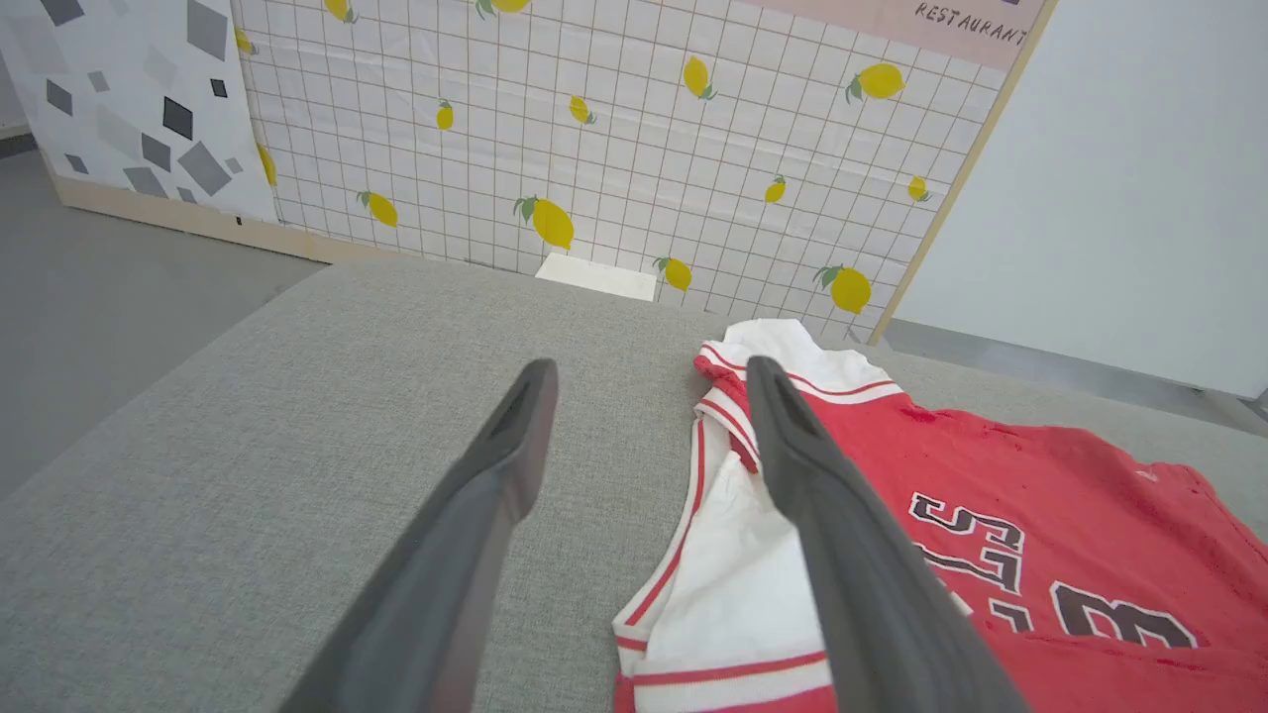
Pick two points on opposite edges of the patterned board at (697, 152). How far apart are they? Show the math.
True size ≈ 124.7 cm
Edge pixels: (245, 62), (942, 201)
Apparent size = √((942 − 245)² + (201 − 62)²) = 711 px
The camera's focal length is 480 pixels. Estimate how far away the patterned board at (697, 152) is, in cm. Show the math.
Depth = focal length × true size / apparent size = 480 × 124.7 / 711 = 84.2 cm
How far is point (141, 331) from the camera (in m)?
0.818
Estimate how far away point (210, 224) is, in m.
1.027
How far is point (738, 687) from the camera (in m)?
0.178
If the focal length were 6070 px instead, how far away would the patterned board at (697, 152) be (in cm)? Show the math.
Depth = focal length × true size / apparent size = 6070 × 124.7 / 711 = 1064.6 cm
